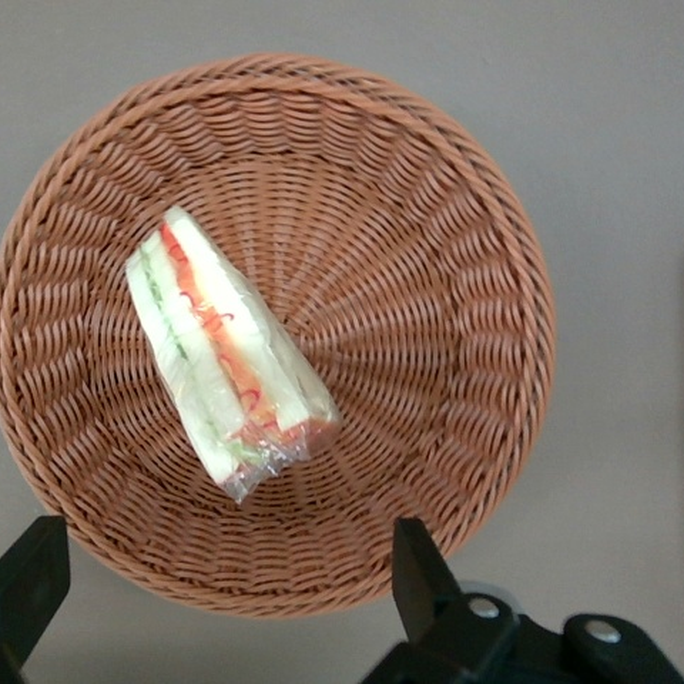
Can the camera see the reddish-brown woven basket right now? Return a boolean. True
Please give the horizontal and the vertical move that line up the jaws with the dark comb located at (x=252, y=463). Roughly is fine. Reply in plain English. This photo doesn't show any dark comb.
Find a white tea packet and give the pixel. I can't find the white tea packet in this picture.
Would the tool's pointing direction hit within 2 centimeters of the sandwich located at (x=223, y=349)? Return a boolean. False
